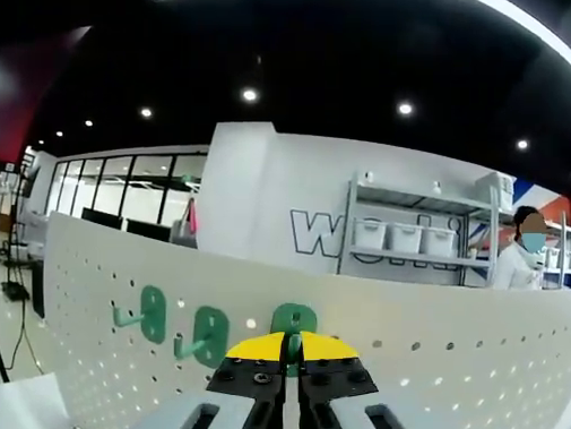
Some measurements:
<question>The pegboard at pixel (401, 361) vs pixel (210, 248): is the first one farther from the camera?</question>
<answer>no</answer>
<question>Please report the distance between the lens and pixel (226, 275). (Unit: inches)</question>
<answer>Roughly 5.5 inches.</answer>
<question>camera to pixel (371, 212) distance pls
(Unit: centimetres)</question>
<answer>That's 248.1 centimetres.</answer>
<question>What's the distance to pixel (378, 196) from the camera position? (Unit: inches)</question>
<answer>86.9 inches, roughly.</answer>
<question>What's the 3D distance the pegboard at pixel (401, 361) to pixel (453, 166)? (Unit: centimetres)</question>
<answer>They're about 314.3 centimetres apart.</answer>
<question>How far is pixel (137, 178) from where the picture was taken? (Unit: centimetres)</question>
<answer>The depth is 367.4 centimetres.</answer>
